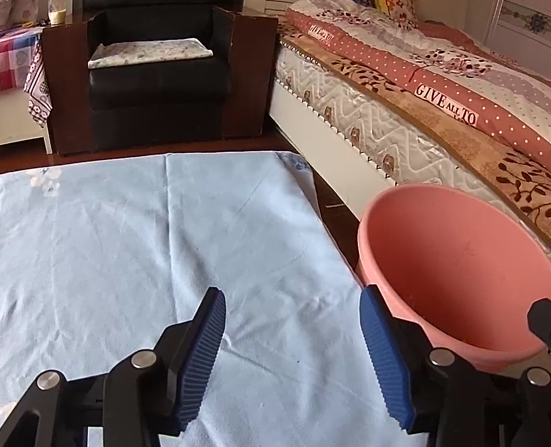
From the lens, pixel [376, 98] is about 795 millimetres away.
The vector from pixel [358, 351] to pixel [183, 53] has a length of 1276 millimetres.
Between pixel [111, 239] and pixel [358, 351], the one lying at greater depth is pixel [111, 239].
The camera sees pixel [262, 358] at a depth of 221 millimetres.
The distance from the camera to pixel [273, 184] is 360 millimetres.
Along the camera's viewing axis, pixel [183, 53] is 1170 millimetres out.
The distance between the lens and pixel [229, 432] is 178 millimetres.
